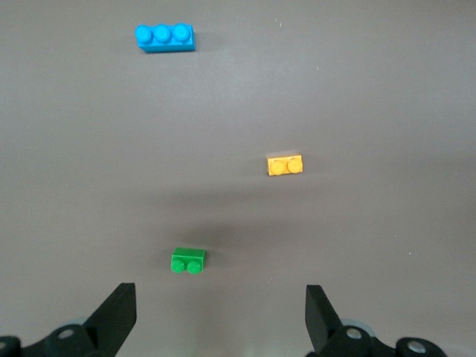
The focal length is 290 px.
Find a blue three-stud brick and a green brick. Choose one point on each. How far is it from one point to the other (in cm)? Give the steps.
Blue three-stud brick: at (161, 37), depth ~ 48.1 cm
Green brick: at (186, 258), depth ~ 57.2 cm
Difference in the image plane ~ 39.6 cm
Depth difference = 57.2 - 48.1 = 9.1 cm
Straight-line distance = sqrt(difference in the image plane**2 + depth difference**2) = sqrt(39.6**2 + 9.1**2) = 40.6 cm
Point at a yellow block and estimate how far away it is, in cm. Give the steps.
Position in the image: (283, 165)
Opposite edges: (268, 167), (302, 163)
Apparent size = sqrt((302 - 268)**2 + (167 - 163)**2) = 34 px
Physical size ~ 6.3 cm
Distance from the camera = focal length * physical size / apparent size = 290 * 6.3 / 34 = 53.7 cm
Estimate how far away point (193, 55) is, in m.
0.529
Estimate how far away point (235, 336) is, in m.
0.649
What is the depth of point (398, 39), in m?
0.528
